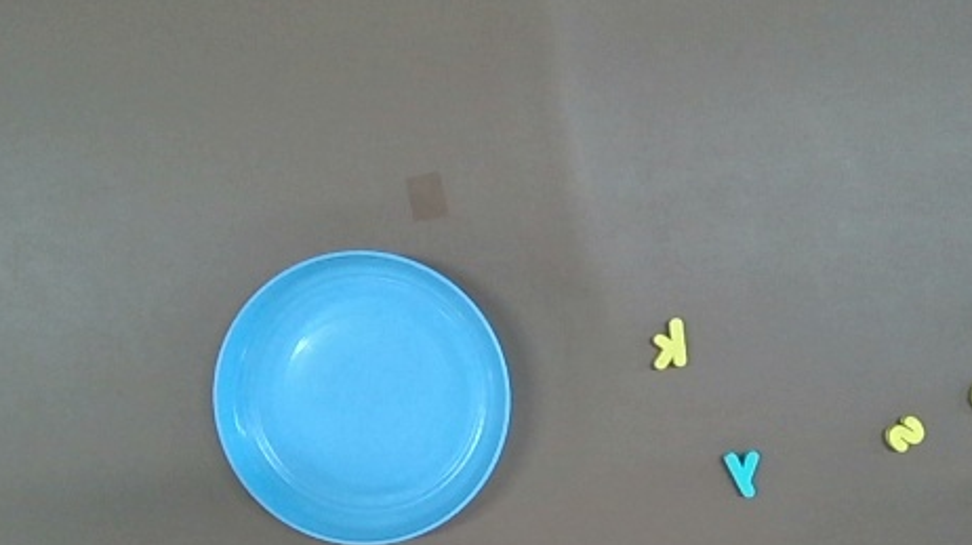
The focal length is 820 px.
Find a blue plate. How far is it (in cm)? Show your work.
Position in the image: (360, 377)
Edges: (215, 397), (510, 397)
Span in the image = 510 - 215 = 295 px
Real span ~ 19.6 cm
Distance = focal length * real span / span in the image = 820 * 19.6 / 295 = 54.5 cm
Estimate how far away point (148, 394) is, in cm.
56.6
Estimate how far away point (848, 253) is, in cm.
56.1
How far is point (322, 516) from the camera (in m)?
0.561
